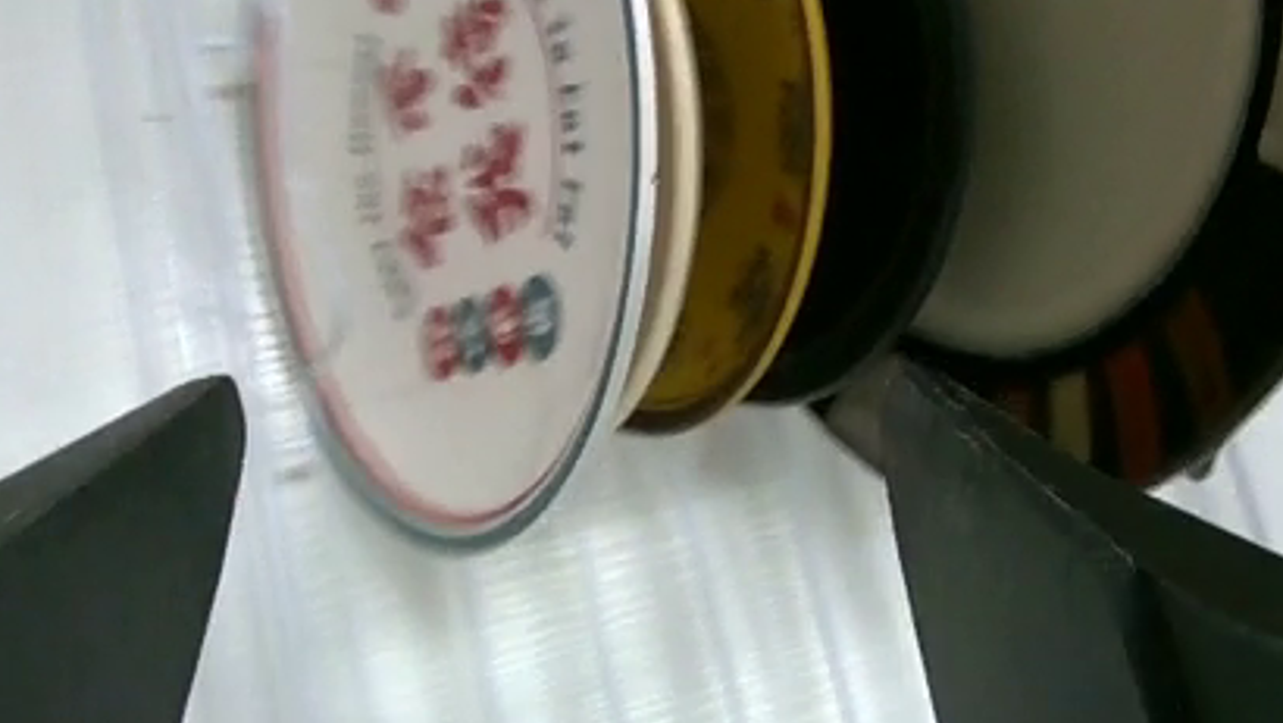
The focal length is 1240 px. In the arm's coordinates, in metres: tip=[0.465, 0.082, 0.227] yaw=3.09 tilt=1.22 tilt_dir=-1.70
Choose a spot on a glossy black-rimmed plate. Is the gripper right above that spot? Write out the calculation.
Glossy black-rimmed plate: pixel (893, 7)
Going straight down, the gripper lands at: (470, 513)
Offset right in the image ≈ 0.079 m
Offset up in the image ≈ 0.098 m
Image right, in the arm's axes = (cos(yaw), sin(yaw)) = (cos(3.09), sin(3.09)) = (-0.999, 0.052)
Image up, in the arm's axes = (-sin(yaw), cos(yaw)) = (-0.052, -0.999)
Move = offset right × image right + offset up × image up = 0.079 × (-0.999, 0.052) + 0.098 × (-0.052, -0.999) = (-0.084, -0.094) m
Target = tip + move = (0.465, 0.082) + (-0.084, -0.094) = (0.381, -0.012) m
Distance to move = √((-0.084)² + (-0.094)²) = 0.126 m
Lined up (within 0.02 m)? 0.126 ≥ 0.02, so no
